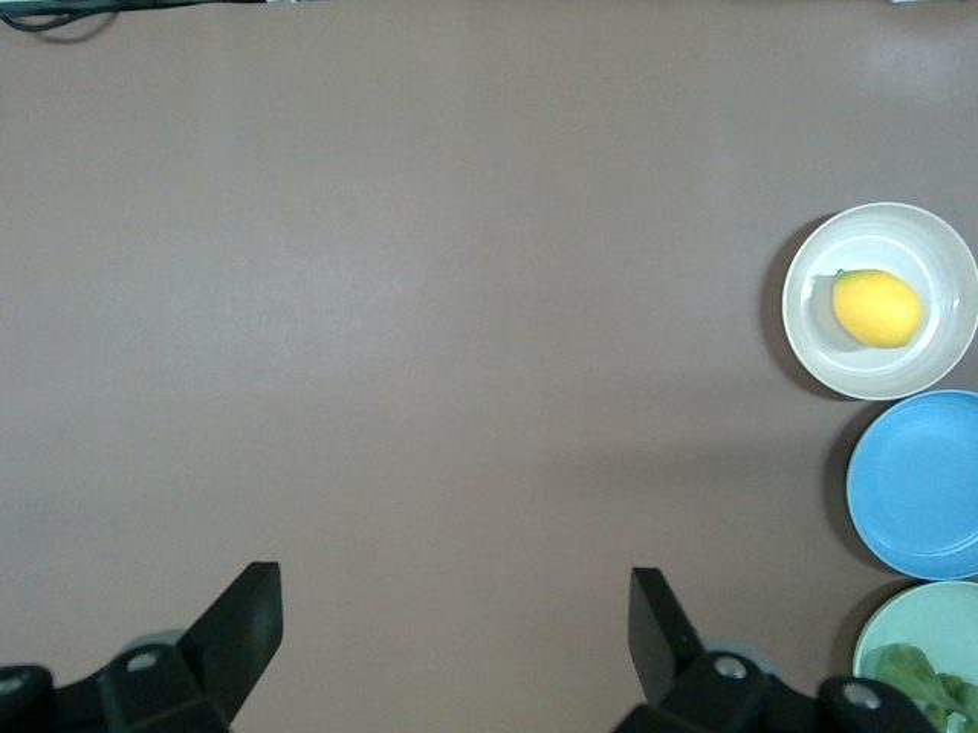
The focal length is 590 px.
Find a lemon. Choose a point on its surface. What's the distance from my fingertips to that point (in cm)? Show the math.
Where the fingertips would meet: at (456, 596), depth ≈ 16.4 cm
Lemon: at (877, 306), depth ≈ 53.4 cm
Ahead = object depth - fingertip depth = 53.4 - 16.4 = 37.0 cm
Right of the fingertips ≈ 36.0 cm
Down from the fingertips ≈ -12.3 cm
Distance = √(ahead² + right² + down²) = √(37.0² + 36.0² + (-12.3)²) = 53.1 cm
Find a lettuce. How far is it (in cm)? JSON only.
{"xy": [923, 678], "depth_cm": 61.2}
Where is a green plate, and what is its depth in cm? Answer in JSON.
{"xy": [887, 626], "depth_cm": 62.6}
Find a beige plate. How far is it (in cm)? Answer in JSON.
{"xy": [810, 329], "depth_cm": 60.6}
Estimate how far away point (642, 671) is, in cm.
13.6
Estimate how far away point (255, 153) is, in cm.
61.0
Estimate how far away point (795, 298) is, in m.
0.60
